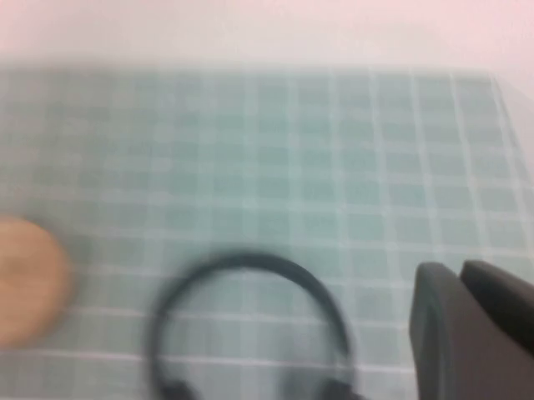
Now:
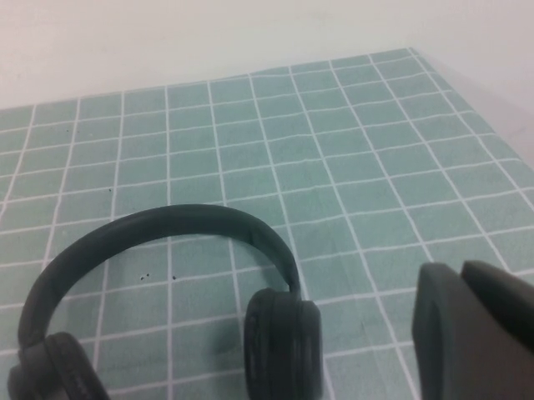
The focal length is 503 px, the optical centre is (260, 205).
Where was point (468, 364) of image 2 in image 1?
on the gripper
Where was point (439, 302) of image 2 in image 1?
on the gripper
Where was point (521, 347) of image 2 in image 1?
on the gripper
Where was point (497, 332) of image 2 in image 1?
on the gripper
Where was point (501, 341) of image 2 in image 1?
on the gripper
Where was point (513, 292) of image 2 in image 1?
on the gripper
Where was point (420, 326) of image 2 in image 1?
on the gripper
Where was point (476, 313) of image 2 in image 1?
on the gripper
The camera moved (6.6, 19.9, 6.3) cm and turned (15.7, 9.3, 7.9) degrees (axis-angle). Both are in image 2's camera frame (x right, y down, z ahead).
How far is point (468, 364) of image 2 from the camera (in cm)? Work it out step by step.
In image 1: it moves with the camera, so can't triangulate
Depth by eye ≈ 7.7 cm
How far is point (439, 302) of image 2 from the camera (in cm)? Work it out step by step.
In image 1: it moves with the camera, so can't triangulate
Depth by eye ≈ 9.6 cm
